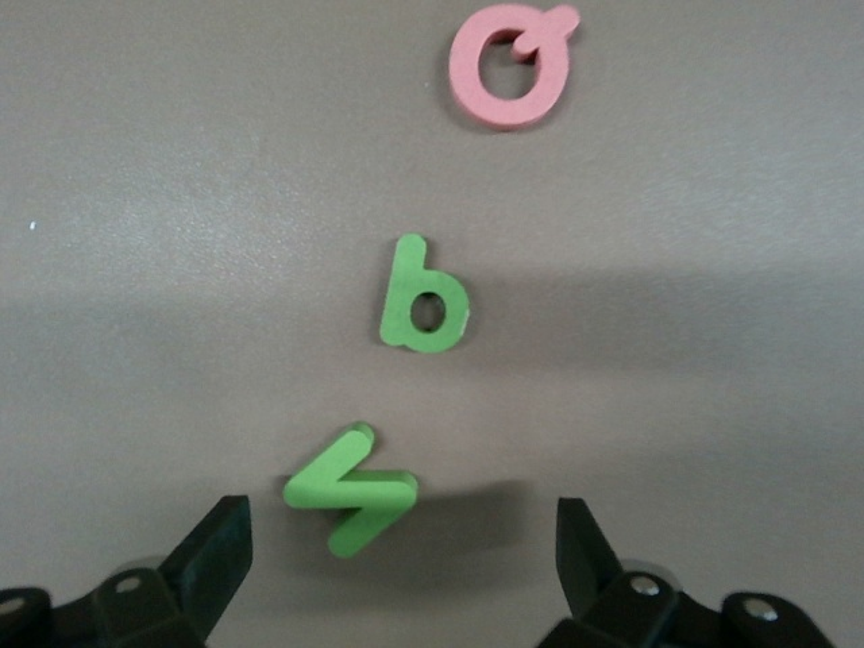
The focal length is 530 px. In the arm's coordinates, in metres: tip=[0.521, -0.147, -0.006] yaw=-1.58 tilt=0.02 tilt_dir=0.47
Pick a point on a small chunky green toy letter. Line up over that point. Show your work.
Small chunky green toy letter: at (412, 282)
Going straight down, the gripper lands at: (403, 524)
Error right in the picture ≈ 0.006 m
Error up in the picture ≈ 0.077 m
Picture right, in the arm's axes = (cos(yaw), sin(yaw)) = (cos(-1.58), sin(-1.58)) = (-0.009, -1.000)
Picture up, in the arm's axes = (-sin(yaw), cos(yaw)) = (1.000, -0.009)
Move = error right × picture right + error up × picture up = 0.006 × (-0.009, -1.000) + 0.077 × (1.000, -0.009) = (0.077, -0.007) m
Target = tip + move = (0.521, -0.147) + (0.077, -0.007) = (0.598, -0.154) m
Length of the move = √(0.077² + (-0.007)²) = 0.077 m
Lined up to begin with (within 0.02 m)? 0.077 ≥ 0.02, so no
